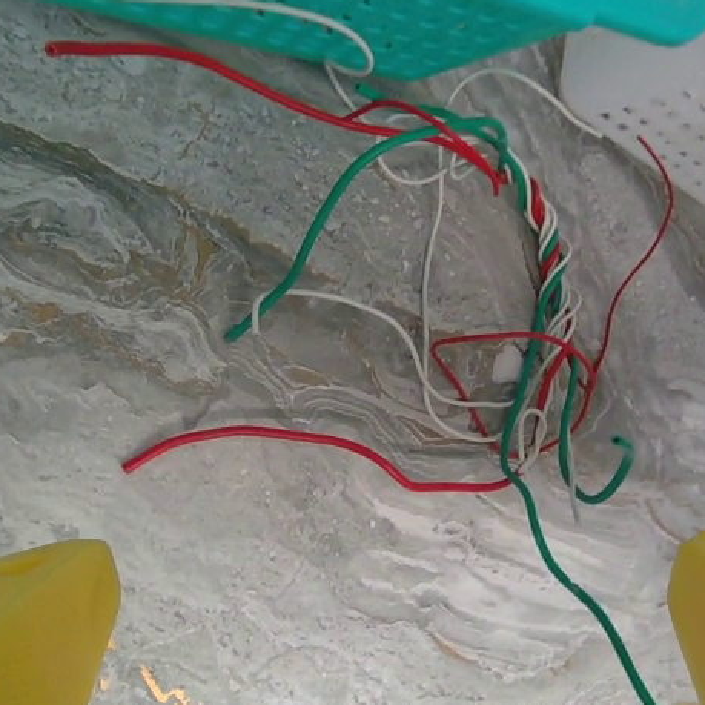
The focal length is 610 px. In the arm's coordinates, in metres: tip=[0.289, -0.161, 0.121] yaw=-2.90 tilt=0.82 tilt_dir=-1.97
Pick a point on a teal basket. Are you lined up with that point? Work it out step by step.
Teal basket: at (426, 28)
Where the gripper would land if it went straight down: (202, 519)
Offset right in the picture ~ 0.040 m
Offset up in the picture ~ 0.142 m
Picture right, in the arm's axes = (cos(yaw), sin(yaw)) = (cos(-2.90), sin(-2.90)) = (-0.971, -0.239)
Picture up, in the arm's axes = (-sin(yaw), cos(yaw)) = (0.239, -0.971)
Move = offset right * picture right + offset up * picture up = 0.040 * (-0.971, -0.239) + 0.142 * (0.239, -0.971) = (-0.005, -0.147) m
Goal = tip + move = (0.289, -0.161) + (-0.005, -0.147) = (0.284, -0.308) m
Distance to move = sqrt((-0.005)**2 + (-0.147)**2) = 0.147 m
Lined up (within 0.02 m)? 0.147 >= 0.02, so no
